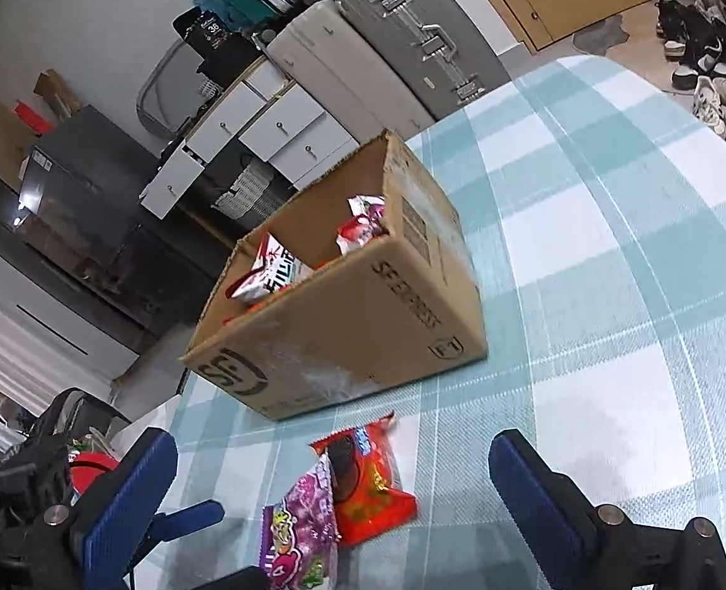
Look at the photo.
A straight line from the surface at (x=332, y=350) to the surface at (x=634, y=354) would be 17.5 centimeters long.
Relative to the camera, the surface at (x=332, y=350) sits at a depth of 23.3 centimeters.
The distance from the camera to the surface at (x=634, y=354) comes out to 16.3 centimeters.
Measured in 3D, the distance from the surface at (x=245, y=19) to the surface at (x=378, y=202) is 141.6 centimeters.
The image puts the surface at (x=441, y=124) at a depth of 48.7 centimeters.
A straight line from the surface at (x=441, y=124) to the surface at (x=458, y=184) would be 16.8 centimeters long.
